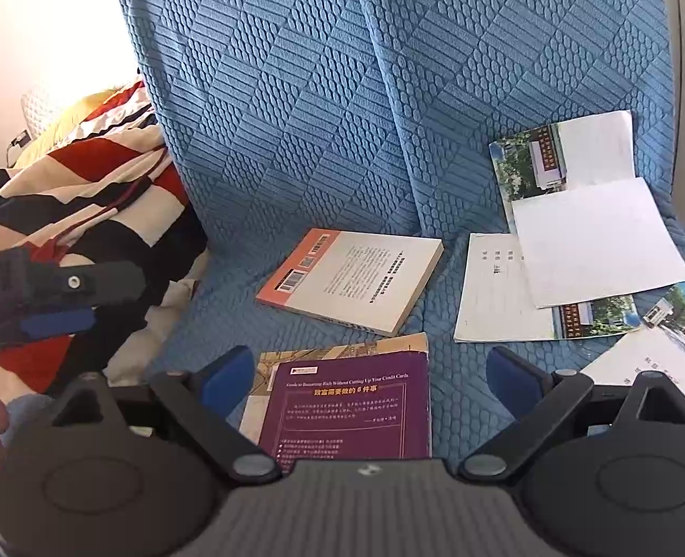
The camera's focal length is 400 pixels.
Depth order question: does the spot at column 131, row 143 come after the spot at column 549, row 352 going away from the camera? yes
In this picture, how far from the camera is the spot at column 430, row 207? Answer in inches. I'd estimate 18.2 inches.
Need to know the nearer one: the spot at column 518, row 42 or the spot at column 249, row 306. The nearer one is the spot at column 518, row 42.
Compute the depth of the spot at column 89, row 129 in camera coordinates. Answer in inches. Looks like 44.7 inches.
